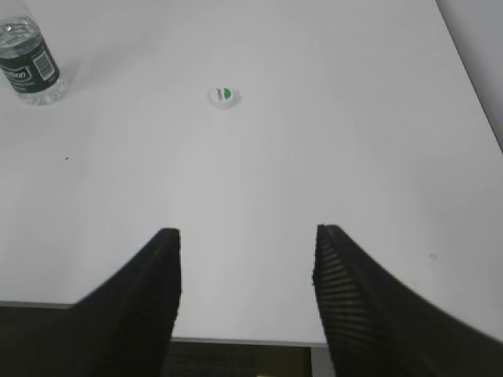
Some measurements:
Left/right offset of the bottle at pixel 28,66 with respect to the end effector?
left 24.0 cm
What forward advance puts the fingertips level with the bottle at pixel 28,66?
around 35.1 cm
